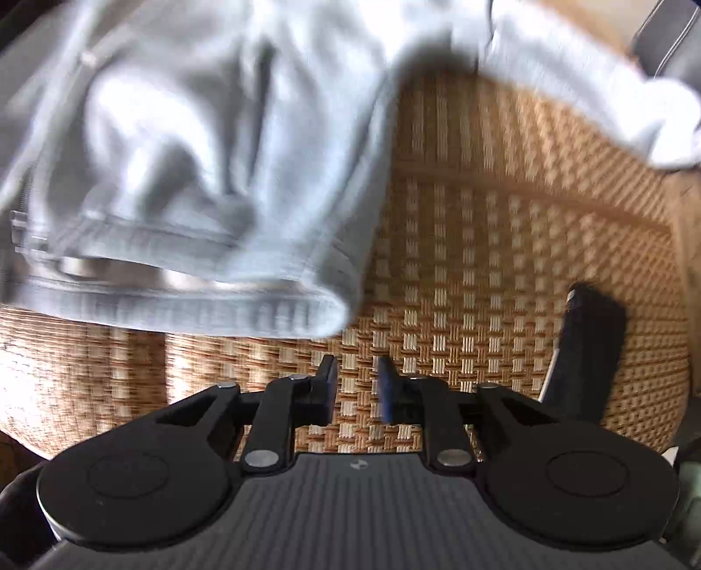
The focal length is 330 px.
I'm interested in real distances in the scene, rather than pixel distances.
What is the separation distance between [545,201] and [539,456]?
8.44 inches

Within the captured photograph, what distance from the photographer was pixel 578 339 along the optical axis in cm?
20.2

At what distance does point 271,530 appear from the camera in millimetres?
41

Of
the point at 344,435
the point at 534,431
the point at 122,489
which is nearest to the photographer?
the point at 122,489

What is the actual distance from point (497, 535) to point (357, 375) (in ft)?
0.518

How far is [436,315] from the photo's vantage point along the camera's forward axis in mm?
197

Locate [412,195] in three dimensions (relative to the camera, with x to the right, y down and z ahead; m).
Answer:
(0.036, -0.069, 0.201)

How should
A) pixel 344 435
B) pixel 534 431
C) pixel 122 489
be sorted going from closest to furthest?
pixel 122 489 < pixel 534 431 < pixel 344 435

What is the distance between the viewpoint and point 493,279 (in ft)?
0.658

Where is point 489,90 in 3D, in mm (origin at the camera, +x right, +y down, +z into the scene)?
(109, -174, 211)

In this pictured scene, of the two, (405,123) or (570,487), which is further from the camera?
(405,123)

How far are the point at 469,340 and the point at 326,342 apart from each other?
0.294 feet

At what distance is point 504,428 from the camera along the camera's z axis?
67mm

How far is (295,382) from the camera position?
0.097m

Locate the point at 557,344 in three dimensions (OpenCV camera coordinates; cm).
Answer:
(14.5, 3.0, 20.2)

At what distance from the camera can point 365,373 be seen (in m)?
0.195

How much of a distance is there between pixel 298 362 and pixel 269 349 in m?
0.020

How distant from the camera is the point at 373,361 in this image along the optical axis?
195 millimetres

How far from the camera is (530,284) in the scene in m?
0.202

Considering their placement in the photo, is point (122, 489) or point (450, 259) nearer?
point (122, 489)

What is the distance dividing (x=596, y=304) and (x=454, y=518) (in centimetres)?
23.6

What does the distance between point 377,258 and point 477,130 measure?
0.128 metres
